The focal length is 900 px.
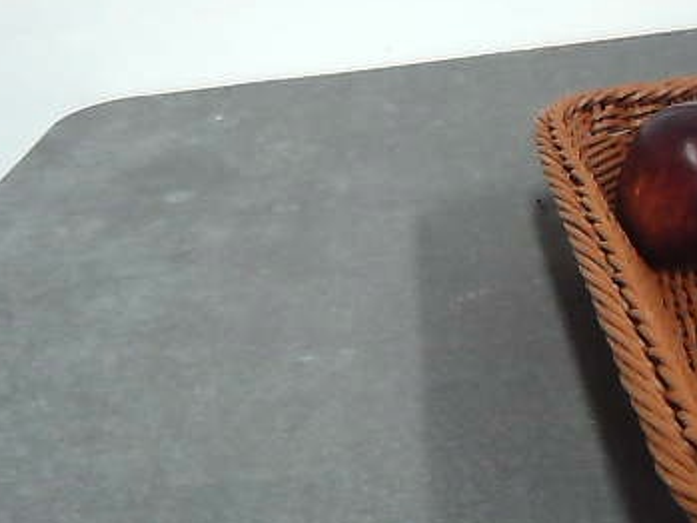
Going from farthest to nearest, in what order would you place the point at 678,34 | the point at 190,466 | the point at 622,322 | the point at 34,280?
the point at 678,34
the point at 34,280
the point at 190,466
the point at 622,322

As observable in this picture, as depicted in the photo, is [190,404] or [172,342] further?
[172,342]

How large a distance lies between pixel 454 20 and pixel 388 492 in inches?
19.22

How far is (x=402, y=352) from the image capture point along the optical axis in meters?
0.37

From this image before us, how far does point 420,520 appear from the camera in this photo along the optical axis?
0.28 meters

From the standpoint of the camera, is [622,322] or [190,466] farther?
[190,466]

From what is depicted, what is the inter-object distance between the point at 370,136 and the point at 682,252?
0.919 feet

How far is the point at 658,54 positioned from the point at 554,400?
42.1 cm

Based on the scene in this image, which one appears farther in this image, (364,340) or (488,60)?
(488,60)

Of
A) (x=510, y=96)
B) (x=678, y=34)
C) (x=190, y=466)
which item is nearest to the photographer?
(x=190, y=466)

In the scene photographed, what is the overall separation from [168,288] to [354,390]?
13.7 cm

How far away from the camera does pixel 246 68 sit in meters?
0.73

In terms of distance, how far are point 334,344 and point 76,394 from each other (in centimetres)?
10.8

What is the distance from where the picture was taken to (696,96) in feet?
1.37

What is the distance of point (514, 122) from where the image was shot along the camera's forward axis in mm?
589

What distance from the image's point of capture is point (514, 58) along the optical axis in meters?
0.71

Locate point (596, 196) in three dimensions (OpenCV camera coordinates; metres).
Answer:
(0.092, -0.024, 0.341)

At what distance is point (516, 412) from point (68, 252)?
283 millimetres

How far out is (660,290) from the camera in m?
0.36

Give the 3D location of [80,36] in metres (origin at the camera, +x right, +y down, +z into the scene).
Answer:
(-0.205, -0.171, 0.722)

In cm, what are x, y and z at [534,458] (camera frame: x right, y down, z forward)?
(6.3, 6.6, 30.1)

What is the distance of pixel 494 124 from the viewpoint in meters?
0.59

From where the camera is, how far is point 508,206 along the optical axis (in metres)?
0.48
